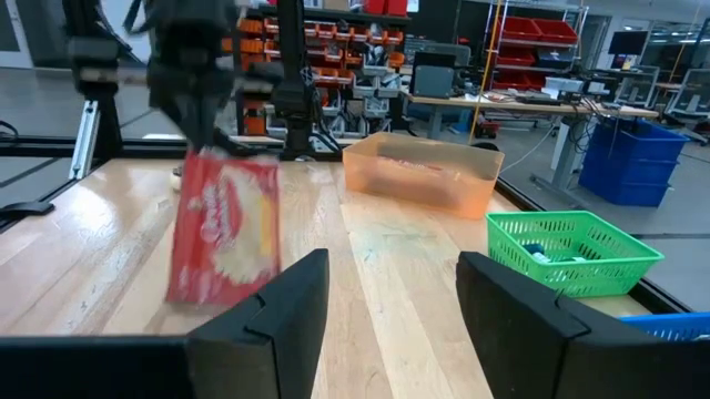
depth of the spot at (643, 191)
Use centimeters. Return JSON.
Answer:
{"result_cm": 277.1}
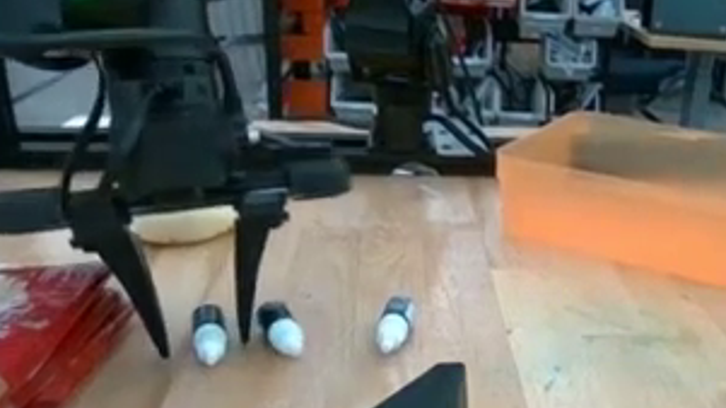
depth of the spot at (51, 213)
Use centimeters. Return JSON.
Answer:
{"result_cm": 42.8}
